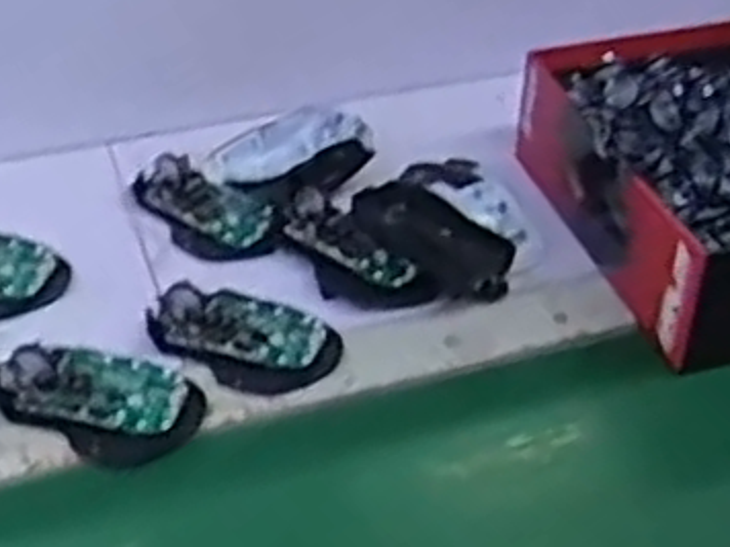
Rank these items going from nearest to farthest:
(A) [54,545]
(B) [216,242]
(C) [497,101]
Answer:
(A) [54,545]
(B) [216,242]
(C) [497,101]

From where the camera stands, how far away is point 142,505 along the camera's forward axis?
65.9cm

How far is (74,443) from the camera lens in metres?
0.665

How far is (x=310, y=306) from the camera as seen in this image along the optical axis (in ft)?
2.472

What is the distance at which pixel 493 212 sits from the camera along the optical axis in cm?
79.3

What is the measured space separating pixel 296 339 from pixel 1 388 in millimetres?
168

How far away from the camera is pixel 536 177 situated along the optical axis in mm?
859

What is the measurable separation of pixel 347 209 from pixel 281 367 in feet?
0.483

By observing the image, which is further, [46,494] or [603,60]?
[603,60]

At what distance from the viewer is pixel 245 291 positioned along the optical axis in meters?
0.772

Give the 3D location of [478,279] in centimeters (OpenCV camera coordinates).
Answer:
(6.9, 0.4, 75.9)

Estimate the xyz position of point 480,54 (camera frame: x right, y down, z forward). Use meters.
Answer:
(0.178, -0.337, 1.894)

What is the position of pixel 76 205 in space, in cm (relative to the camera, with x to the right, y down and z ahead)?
(-19.4, -4.6, 83.1)

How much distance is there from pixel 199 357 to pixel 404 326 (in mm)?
123

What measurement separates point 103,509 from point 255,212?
0.778 ft

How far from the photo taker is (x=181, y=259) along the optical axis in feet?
2.619

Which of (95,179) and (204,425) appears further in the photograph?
(95,179)

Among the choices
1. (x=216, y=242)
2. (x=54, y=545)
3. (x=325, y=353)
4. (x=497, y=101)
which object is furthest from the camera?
(x=497, y=101)

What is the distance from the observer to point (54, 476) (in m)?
0.654

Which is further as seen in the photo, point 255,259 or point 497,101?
point 497,101

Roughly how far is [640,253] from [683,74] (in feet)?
0.605

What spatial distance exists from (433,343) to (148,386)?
169 mm

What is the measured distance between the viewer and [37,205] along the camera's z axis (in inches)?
32.76
